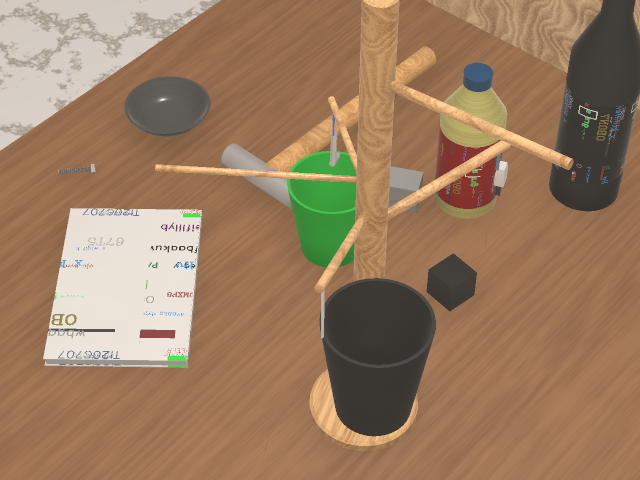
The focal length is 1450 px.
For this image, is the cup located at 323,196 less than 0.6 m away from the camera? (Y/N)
N

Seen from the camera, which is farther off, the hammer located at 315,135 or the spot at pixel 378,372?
The hammer located at 315,135

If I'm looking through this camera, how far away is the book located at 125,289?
1.48 m

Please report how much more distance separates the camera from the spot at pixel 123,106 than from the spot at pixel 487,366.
0.26 m

